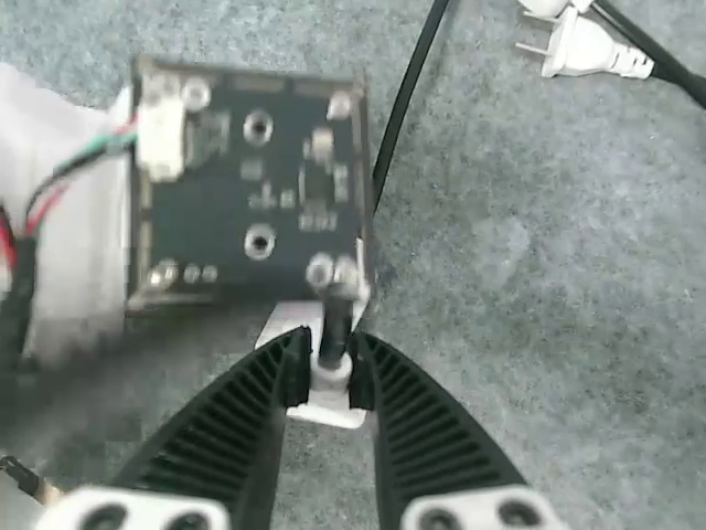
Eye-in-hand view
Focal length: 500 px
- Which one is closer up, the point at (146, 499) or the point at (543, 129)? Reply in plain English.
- I'd say the point at (146, 499).
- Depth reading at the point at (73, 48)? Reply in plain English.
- Around 21.7 cm.
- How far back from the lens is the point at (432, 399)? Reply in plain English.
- Estimated at 10.1 cm.
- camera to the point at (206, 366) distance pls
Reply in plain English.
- I'd estimate 20.5 cm.
